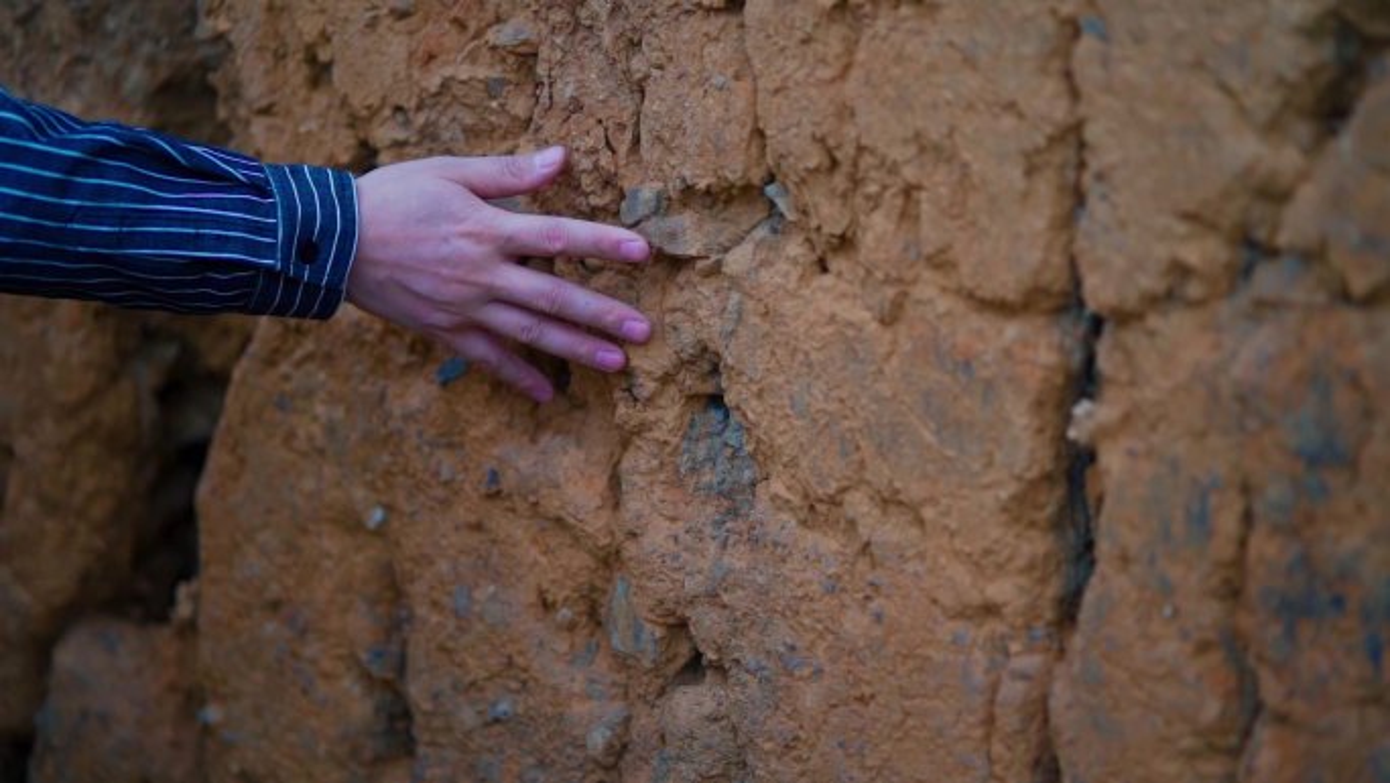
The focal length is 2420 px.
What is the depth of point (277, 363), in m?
1.692
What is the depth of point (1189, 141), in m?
1.156
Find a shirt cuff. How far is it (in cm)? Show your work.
Location: (309, 243)
Endpoints: (297, 316), (322, 167)
Apparent span = sqrt((322 - 297)**2 + (316 - 167)**2) = 151 px
True span ~ 9.0 cm
Depth = focal length * true span / apparent span = 2420 * 9.0 / 151 = 144.2 cm
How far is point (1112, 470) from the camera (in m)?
1.212
